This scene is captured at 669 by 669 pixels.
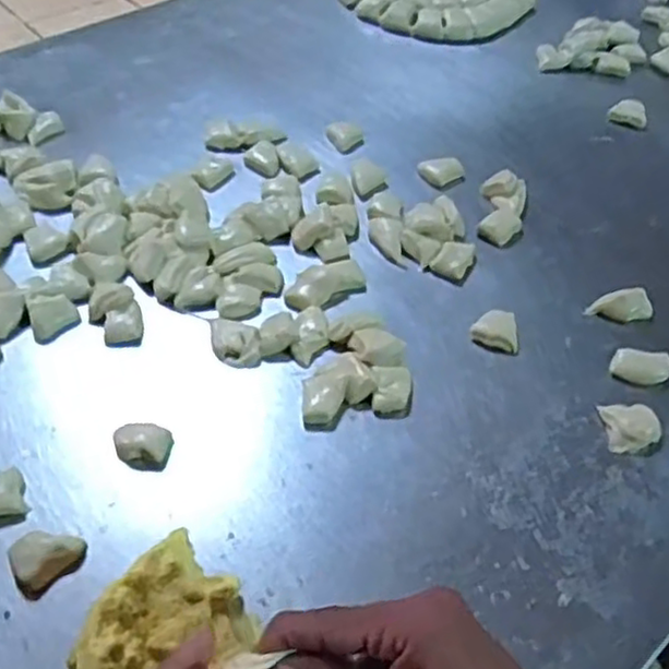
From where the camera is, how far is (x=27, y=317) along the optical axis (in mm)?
672

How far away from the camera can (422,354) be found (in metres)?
0.670

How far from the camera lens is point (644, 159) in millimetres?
895

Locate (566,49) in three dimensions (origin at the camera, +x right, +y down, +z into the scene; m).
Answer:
(0.329, -0.403, 1.049)

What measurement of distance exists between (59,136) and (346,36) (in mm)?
453

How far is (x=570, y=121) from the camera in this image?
0.948 metres

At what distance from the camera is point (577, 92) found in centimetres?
100.2

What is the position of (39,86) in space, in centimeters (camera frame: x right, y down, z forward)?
(-37.6, -31.6, 96.3)

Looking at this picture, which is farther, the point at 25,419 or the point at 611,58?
the point at 611,58

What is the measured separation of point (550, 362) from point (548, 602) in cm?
22.1

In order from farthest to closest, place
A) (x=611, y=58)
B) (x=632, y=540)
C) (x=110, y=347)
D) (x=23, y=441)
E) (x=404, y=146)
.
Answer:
(x=611, y=58) → (x=404, y=146) → (x=110, y=347) → (x=23, y=441) → (x=632, y=540)

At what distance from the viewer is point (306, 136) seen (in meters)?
0.906

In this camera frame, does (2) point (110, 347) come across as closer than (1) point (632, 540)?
No

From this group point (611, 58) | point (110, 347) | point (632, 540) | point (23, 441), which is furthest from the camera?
point (611, 58)

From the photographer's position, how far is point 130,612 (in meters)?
0.455

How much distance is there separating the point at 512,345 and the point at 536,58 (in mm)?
565

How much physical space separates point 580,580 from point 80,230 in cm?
54.1

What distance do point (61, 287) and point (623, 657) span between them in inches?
21.45

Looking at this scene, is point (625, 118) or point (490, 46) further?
point (490, 46)

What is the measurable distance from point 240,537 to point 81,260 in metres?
0.328

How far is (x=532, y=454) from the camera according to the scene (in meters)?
0.595

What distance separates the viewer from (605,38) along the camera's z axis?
1062 mm

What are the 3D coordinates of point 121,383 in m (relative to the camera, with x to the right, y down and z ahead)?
(-0.179, 0.041, 0.637)
